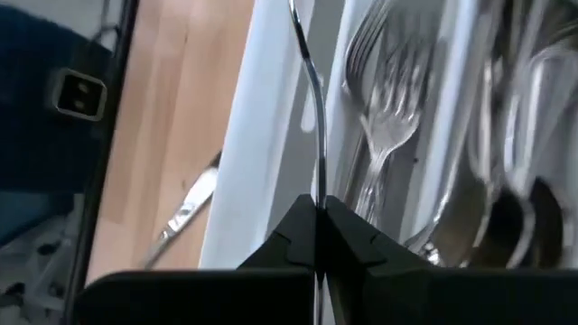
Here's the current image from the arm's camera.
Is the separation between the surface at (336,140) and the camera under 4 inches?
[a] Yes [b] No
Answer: b
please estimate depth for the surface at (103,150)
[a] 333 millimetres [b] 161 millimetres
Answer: a
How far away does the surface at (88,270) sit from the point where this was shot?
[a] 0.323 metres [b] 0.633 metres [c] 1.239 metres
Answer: a
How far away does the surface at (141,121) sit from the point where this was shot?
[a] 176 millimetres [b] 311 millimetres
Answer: b
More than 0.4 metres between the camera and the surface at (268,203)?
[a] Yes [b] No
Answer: b
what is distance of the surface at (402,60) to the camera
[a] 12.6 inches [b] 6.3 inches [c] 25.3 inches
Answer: b
